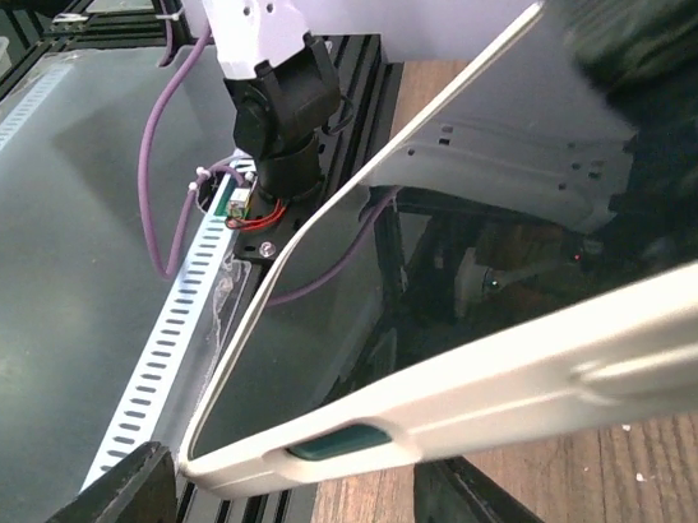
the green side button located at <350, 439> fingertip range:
4.0 cm
